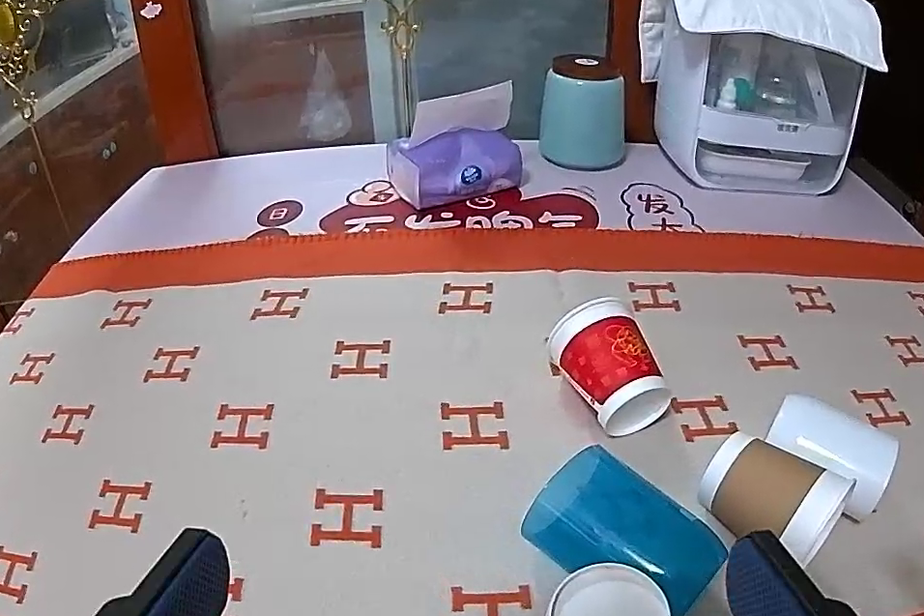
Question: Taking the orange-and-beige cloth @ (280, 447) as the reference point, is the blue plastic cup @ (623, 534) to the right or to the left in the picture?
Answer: right

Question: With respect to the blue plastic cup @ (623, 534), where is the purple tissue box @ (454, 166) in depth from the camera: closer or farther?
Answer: farther

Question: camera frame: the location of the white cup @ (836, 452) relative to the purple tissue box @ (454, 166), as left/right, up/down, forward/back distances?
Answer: right by 25.1 centimetres, down by 27.7 centimetres and back by 31.0 centimetres

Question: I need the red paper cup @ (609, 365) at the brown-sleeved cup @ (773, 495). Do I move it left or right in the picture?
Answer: right

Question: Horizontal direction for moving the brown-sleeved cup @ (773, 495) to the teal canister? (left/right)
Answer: left

